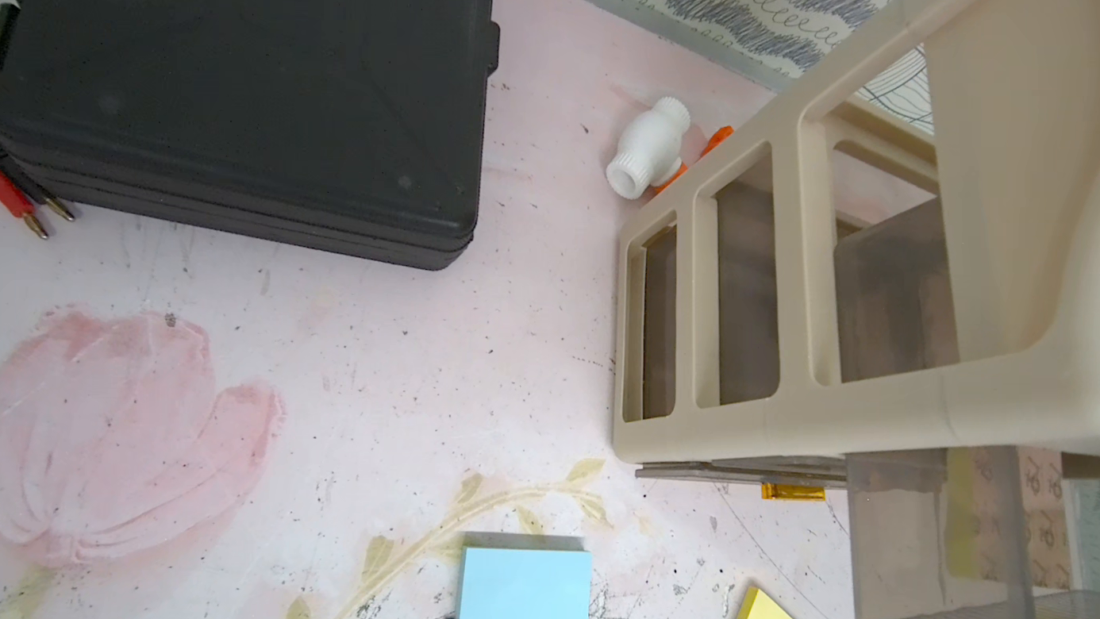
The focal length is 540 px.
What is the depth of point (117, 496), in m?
0.24
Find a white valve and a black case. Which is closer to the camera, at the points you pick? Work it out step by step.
White valve: pixel (644, 162), depth ≈ 37.2 cm
Black case: pixel (259, 96), depth ≈ 23.2 cm
Compare the depths: 23.2 < 37.2
Closer: black case
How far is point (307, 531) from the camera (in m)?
0.27
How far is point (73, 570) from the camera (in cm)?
22.5
